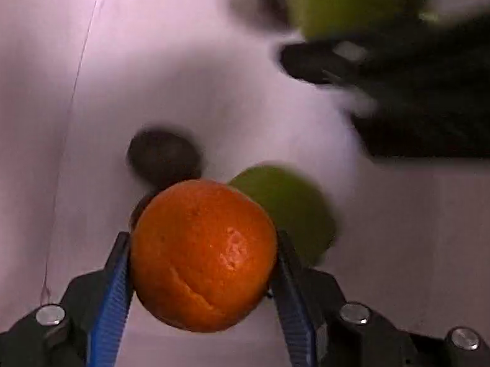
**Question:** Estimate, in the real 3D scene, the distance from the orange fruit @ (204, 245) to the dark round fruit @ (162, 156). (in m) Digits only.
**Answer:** 0.094

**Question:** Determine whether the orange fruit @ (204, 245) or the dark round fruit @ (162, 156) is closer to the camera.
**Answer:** orange fruit

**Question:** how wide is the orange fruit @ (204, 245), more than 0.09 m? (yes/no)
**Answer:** No.

